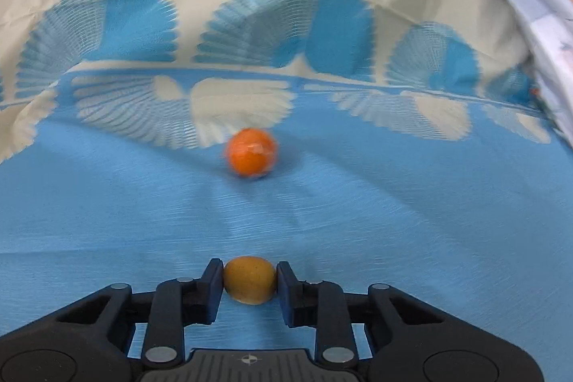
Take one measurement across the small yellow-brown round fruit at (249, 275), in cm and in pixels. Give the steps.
Real size: about 2.1 cm
Edges: (249, 256), (249, 304)
Size in the image = 304 - 256 = 48 px
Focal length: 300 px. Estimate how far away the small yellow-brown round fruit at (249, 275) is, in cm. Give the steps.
Depth = focal length * real size / size in the image = 300 * 2.1 / 48 = 13.1 cm
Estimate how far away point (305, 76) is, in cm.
37.2
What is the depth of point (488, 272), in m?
0.145
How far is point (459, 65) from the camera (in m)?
0.429
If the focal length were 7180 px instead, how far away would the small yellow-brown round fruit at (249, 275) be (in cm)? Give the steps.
Depth = focal length * real size / size in the image = 7180 * 2.1 / 48 = 314.1 cm
